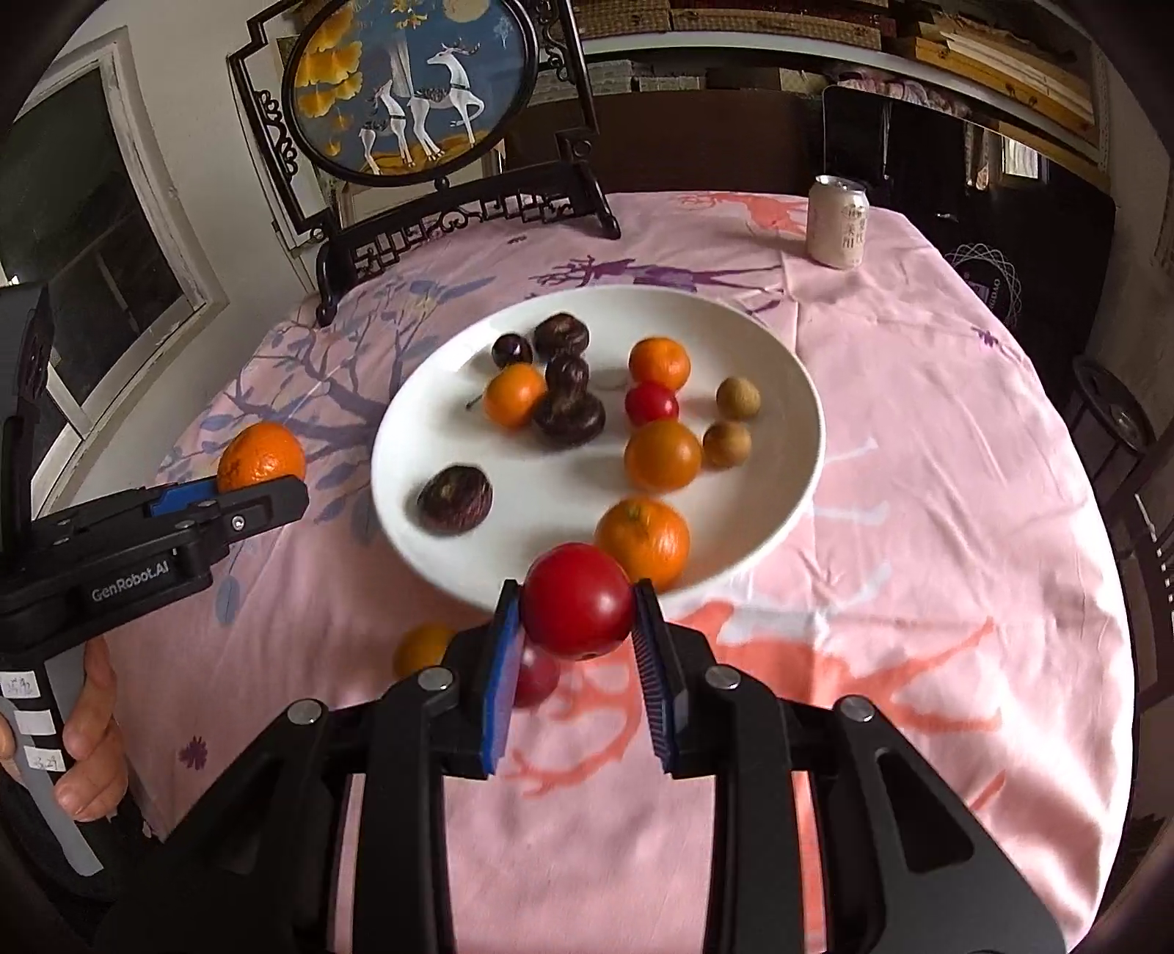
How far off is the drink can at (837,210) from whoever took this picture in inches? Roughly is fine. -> It's about 13 inches away.
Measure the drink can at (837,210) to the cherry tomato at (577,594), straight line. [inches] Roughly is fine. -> My estimate is 17 inches.
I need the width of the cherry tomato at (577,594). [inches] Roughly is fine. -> I'd say 1 inch.
